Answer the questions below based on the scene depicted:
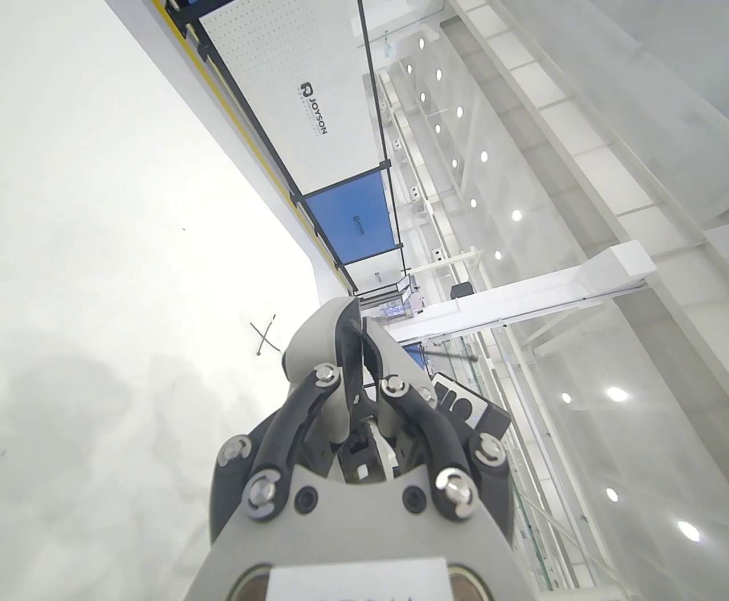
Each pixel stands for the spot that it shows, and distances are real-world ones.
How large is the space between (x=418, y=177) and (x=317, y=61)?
3.59 metres

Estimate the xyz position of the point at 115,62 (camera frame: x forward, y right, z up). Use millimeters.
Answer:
(245, -229, 230)

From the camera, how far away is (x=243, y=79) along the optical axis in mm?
1365

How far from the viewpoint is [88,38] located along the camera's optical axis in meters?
0.22

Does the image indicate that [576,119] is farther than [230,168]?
Yes

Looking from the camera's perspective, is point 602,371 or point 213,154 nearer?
point 213,154

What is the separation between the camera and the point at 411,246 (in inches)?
173.59

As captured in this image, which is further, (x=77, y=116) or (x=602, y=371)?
(x=602, y=371)

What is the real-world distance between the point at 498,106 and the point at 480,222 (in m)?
1.46

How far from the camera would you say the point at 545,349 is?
130.47 inches

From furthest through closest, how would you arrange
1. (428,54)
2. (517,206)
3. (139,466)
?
(428,54) > (517,206) > (139,466)

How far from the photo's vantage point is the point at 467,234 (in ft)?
14.04

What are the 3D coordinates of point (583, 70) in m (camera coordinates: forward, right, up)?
(2.233, 2.042, 2.033)

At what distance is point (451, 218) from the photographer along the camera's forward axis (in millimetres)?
4403

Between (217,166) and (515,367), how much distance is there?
4471mm

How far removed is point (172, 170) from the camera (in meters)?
0.29

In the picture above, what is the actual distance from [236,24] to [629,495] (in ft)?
15.56

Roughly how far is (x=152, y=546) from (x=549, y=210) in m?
3.48

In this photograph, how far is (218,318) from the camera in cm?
31.9

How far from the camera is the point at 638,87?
1.88 meters

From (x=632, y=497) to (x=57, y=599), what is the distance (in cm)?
406.5

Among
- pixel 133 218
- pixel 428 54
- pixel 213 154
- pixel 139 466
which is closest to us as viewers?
pixel 139 466

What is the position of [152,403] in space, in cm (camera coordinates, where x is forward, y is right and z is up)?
(21.3, -16.7, -8.7)
